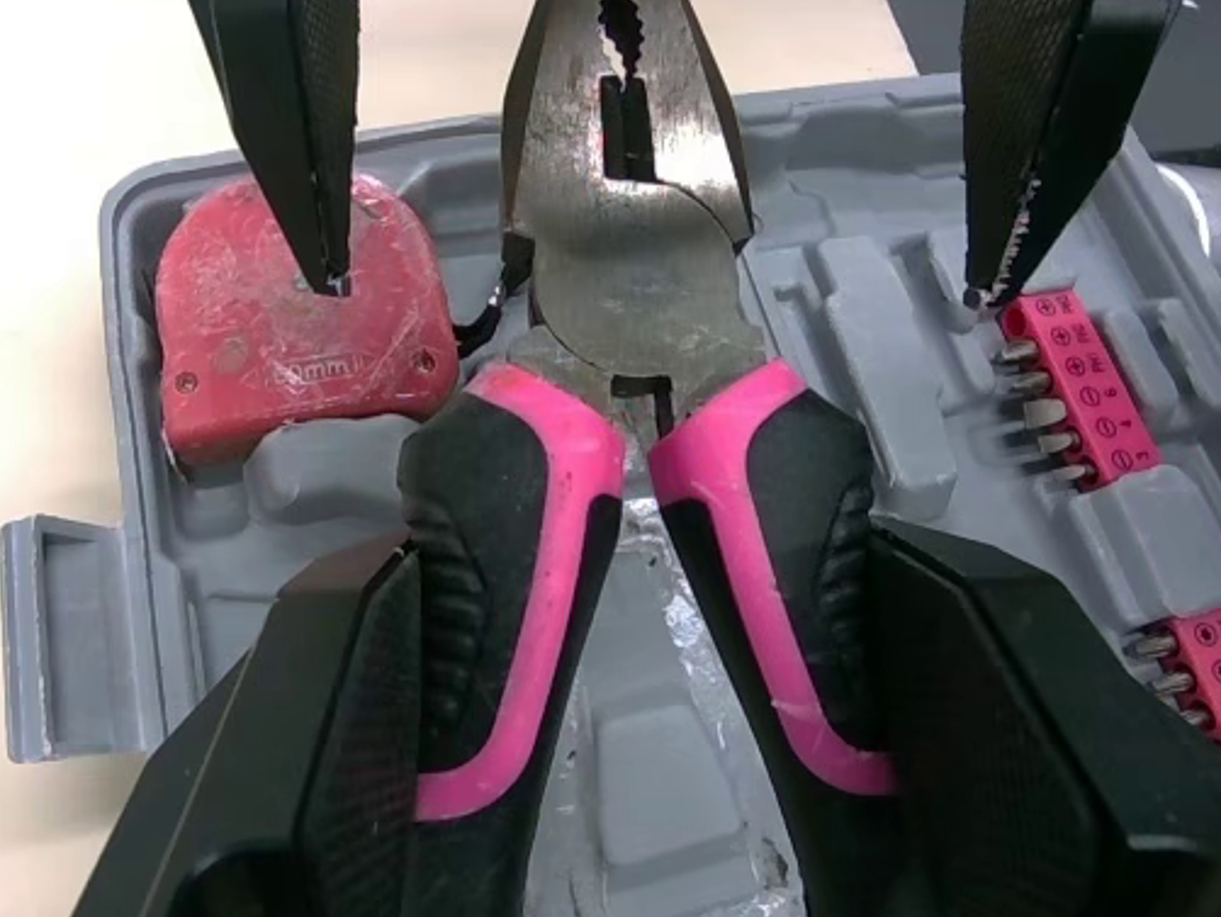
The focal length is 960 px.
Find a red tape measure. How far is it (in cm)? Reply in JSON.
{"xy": [295, 324], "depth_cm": 19.2}
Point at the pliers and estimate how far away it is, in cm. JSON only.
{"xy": [623, 324], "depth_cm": 10.6}
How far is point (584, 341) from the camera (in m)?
0.106
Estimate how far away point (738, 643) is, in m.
0.085
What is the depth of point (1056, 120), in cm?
9.0
